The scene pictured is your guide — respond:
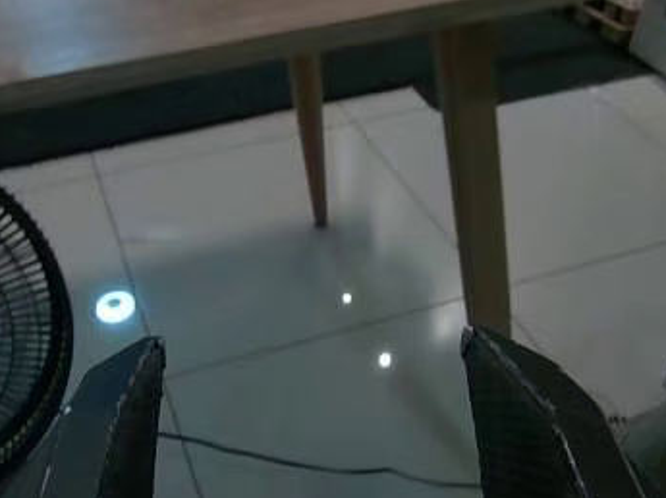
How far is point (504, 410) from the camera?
0.313 ft

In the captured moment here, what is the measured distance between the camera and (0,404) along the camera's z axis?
62.0 centimetres

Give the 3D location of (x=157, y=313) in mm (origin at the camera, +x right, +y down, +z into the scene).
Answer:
(-268, 99, 1181)

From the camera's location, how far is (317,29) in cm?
46.8

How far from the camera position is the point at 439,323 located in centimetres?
121.4

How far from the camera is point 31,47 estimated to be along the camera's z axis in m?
0.438

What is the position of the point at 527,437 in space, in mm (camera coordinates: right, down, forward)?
(21, 21, 88)

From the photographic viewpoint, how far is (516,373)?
3.80 inches

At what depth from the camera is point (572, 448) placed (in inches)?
3.20

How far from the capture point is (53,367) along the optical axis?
63.1cm

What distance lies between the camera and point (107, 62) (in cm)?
42.5

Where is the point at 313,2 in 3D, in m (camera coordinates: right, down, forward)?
(-0.012, -0.151, 0.488)
